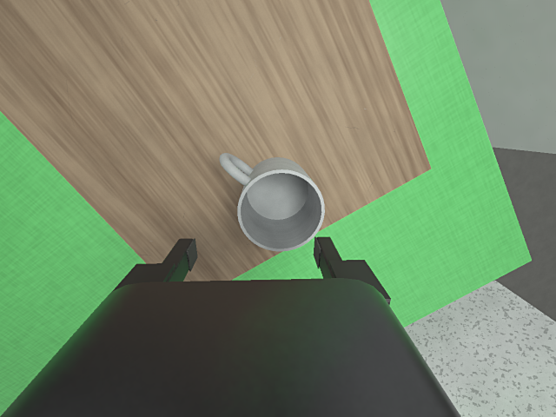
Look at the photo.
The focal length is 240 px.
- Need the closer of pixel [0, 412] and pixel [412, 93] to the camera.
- pixel [412, 93]
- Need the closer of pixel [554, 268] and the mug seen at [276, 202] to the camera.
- the mug seen at [276, 202]
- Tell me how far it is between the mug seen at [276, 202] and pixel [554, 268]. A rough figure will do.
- 213 centimeters
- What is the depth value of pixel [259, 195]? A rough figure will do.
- 30 centimeters
